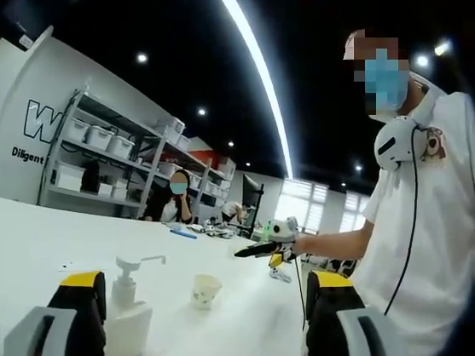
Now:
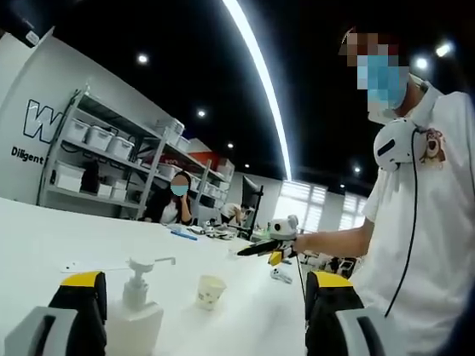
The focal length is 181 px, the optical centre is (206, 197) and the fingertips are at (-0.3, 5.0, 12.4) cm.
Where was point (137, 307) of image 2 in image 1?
[126, 305]
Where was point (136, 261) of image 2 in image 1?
[122, 259]
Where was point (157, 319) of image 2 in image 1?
[146, 318]
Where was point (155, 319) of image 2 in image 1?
[144, 318]
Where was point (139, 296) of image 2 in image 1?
[128, 295]
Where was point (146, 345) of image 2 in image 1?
[136, 343]
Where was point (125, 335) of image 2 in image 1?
[114, 334]
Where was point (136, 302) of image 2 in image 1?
[125, 301]
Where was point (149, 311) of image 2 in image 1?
[138, 309]
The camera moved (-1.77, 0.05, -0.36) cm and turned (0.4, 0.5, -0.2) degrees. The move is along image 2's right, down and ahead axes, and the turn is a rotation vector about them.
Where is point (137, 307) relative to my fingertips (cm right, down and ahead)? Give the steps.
Match in image 1: (126, 305)
Lens distortion: too large to triangulate
Depth: about 18.6 cm
Right of the camera: about -8.8 cm
Down from the camera: about 13.9 cm
Offset = (right, down, depth) - fingertips = (-8.8, 13.9, 18.6) - (-0.3, 5.0, 12.4) = (-8.5, 8.9, 6.2) cm
Would the fingertips close on that exact spot? no
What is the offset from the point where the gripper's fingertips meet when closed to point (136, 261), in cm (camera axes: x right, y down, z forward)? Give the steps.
Match in image 1: (122, 259)
Lens distortion: too large to triangulate
Depth: about 18.8 cm
Right of the camera: about -8.2 cm
Down from the camera: about 7.3 cm
Offset = (right, down, depth) - fingertips = (-8.2, 7.3, 18.8) - (-0.3, 5.0, 12.4) = (-7.9, 2.3, 6.4) cm
Would the fingertips close on that exact spot? no
